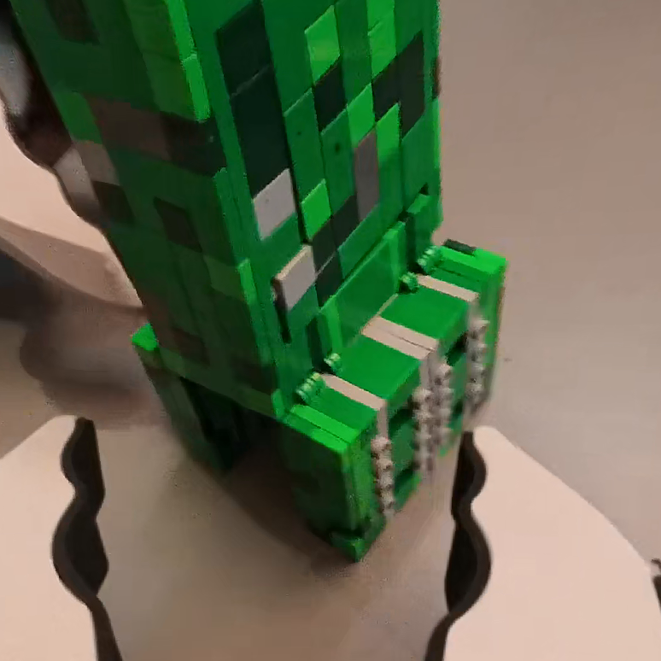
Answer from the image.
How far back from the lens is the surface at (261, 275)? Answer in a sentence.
The range from the camera to the surface at (261, 275) is 12.2 cm.
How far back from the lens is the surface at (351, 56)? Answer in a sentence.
The range from the camera to the surface at (351, 56) is 12.5 cm.
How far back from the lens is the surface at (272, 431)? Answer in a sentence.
The range from the camera to the surface at (272, 431) is 20.2 cm.
